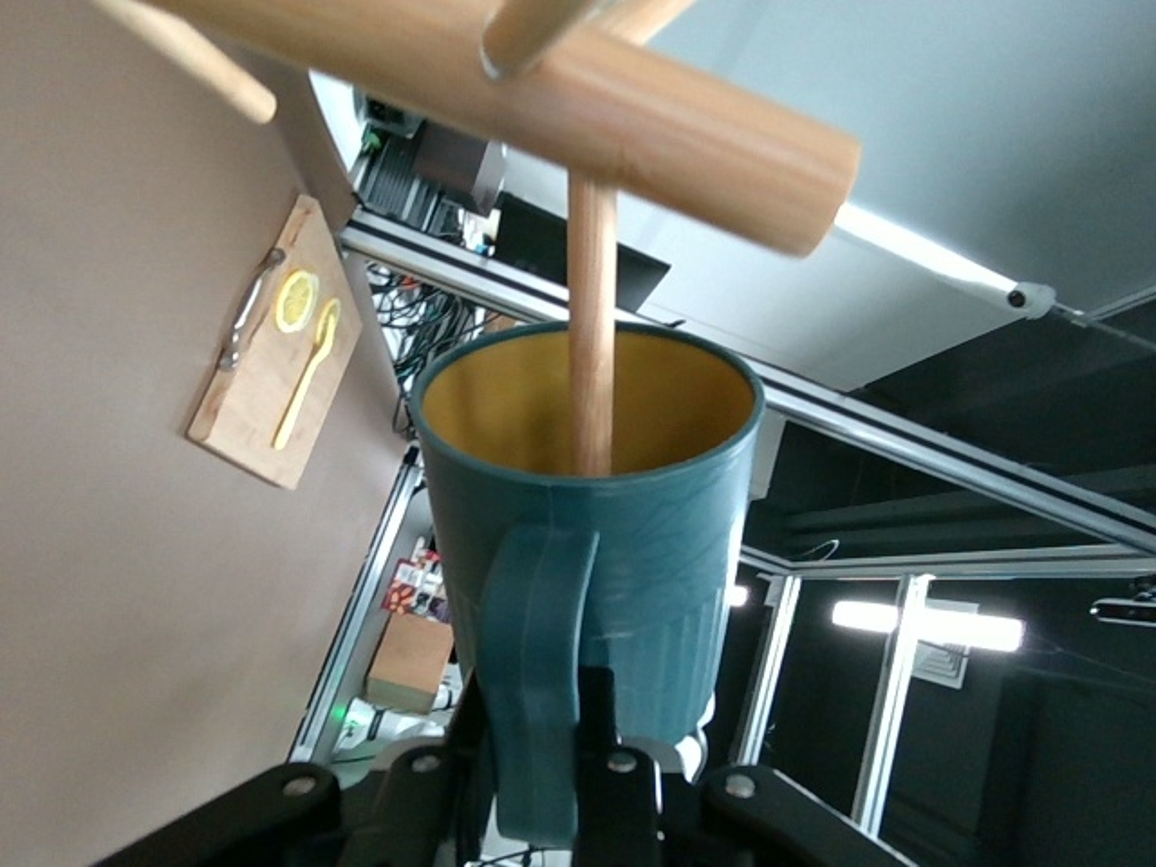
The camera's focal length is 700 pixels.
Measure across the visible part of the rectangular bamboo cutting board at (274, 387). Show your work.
Real size ≈ 24.1 cm
Edge pixels: (238, 465), (337, 253)
Apparent size = √((337 − 238)² + (465 − 253)²) = 234 px
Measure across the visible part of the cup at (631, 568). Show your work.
Real size ≈ 6.5 cm
Edge pixels: (450, 604), (737, 548)
Apparent size = √((737 − 450)² + (604 − 548)²) = 292 px
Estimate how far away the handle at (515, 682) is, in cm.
12.7
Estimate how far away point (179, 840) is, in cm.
9.5
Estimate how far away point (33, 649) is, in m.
0.455
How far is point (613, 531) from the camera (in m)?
0.132
